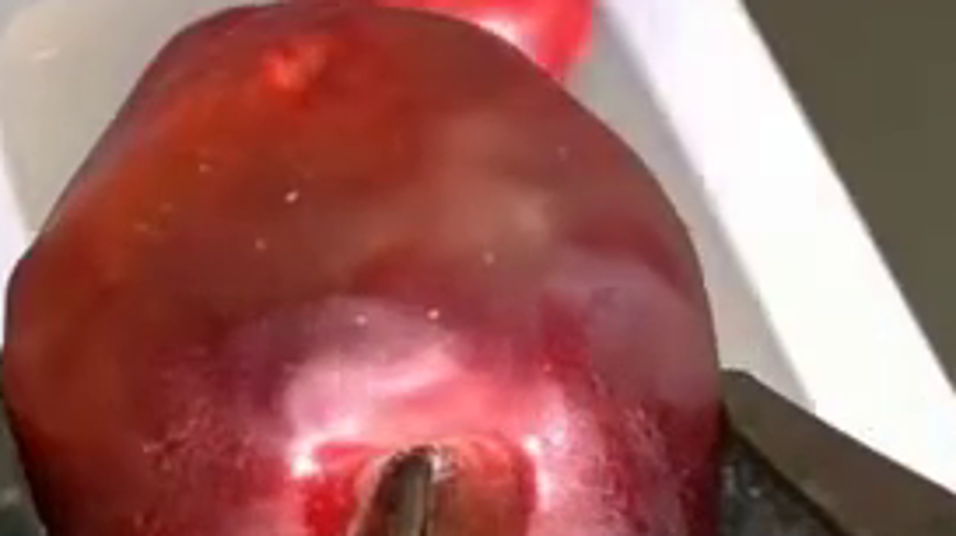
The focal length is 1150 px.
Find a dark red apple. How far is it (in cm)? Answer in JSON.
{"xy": [362, 352], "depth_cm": 8.2}
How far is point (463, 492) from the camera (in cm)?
8.8
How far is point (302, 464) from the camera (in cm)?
8.3
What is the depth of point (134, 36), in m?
0.34
